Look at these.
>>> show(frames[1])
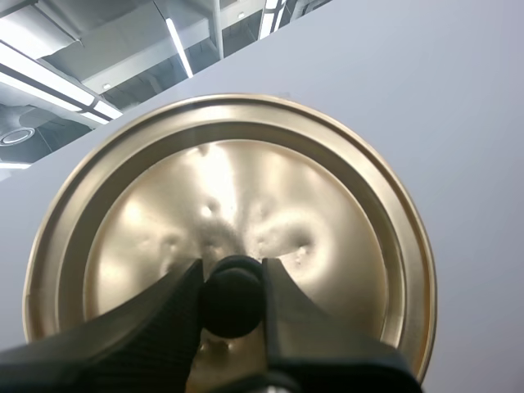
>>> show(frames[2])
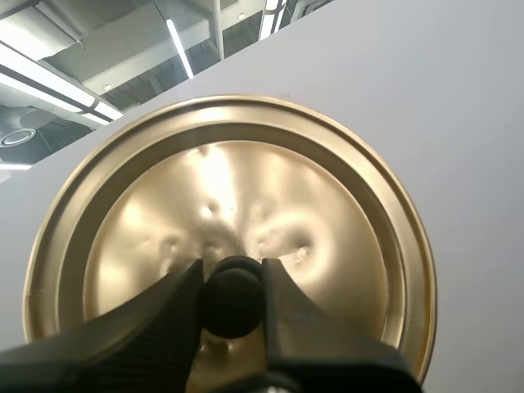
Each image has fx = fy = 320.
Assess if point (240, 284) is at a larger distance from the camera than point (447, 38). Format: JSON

{"answer": false}

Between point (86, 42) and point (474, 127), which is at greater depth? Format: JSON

{"answer": "point (86, 42)"}

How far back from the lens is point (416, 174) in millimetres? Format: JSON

{"answer_mm": 398}

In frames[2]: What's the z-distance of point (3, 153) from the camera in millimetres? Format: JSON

{"answer_mm": 1336}

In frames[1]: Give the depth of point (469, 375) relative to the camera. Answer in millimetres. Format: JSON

{"answer_mm": 397}

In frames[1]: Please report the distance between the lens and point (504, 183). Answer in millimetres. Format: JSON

{"answer_mm": 396}

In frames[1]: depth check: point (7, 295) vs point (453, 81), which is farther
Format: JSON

{"answer": "point (453, 81)"}

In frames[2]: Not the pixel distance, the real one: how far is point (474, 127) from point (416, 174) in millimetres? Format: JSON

{"answer_mm": 102}

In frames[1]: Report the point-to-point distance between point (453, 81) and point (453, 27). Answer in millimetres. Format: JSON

{"answer_mm": 82}

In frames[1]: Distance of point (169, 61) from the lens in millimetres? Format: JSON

{"answer_mm": 1741}

